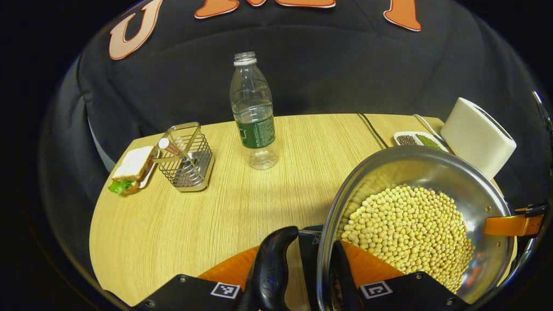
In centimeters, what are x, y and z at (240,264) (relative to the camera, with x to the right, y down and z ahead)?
(-2.8, 8.6, 9.8)

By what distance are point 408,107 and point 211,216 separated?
2.344 feet

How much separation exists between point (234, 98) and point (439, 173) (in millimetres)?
323

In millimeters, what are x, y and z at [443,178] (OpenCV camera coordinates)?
(231, 33, 154)

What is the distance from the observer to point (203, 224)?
0.269 m

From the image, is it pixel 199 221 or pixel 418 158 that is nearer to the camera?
pixel 418 158

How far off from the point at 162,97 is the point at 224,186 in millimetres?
412

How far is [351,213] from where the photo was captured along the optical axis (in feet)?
0.553

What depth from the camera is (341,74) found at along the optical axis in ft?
1.387

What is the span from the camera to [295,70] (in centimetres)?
42.1

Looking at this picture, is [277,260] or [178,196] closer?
[277,260]

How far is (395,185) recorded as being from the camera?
0.592 feet

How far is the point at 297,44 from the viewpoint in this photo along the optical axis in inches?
14.08

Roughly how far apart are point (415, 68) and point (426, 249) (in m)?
0.586

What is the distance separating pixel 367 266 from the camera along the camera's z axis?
0.080 m

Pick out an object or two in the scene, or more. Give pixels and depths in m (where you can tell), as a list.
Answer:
- wire basket (185, 157)
- clear bottle (252, 113)
- black side handle (272, 270): 0.091 m
- sandwich (130, 167)
- steel pot (427, 169): 0.162 m

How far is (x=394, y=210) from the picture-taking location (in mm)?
162

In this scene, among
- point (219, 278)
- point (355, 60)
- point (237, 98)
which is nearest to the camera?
point (219, 278)
